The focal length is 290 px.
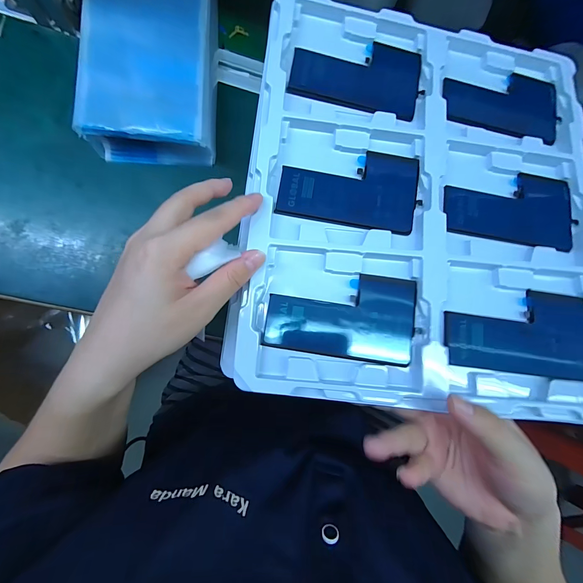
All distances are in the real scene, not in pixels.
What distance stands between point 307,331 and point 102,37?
35.5 cm

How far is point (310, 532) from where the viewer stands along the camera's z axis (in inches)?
7.85

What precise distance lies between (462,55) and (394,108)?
0.10 meters

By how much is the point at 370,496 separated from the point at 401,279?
18.1 centimetres

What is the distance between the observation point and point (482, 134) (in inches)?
9.78

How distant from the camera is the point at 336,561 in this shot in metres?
0.19

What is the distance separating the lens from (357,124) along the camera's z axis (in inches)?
9.35

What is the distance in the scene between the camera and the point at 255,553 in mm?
181

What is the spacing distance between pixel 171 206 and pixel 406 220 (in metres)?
0.18

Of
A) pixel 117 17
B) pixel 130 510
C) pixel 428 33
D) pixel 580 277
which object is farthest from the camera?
pixel 117 17

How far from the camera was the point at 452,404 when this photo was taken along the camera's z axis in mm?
180

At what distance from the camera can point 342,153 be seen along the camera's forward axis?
0.790ft

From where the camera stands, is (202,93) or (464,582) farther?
(202,93)

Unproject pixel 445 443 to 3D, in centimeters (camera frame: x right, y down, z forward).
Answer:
(11.7, 11.5, 22.1)

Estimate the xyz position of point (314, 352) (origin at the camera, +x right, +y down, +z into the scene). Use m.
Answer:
(0.017, 0.046, 0.222)

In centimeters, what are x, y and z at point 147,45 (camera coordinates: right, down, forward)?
(-14.9, -25.5, 30.6)

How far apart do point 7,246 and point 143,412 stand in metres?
0.30

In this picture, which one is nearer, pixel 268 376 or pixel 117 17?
pixel 268 376

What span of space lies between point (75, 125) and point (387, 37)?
0.30 meters

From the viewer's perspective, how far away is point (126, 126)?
300 millimetres

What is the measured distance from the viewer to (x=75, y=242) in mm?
323

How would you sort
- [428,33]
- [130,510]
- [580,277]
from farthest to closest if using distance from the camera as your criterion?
[428,33] > [580,277] > [130,510]

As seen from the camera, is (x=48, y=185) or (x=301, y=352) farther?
(x=48, y=185)
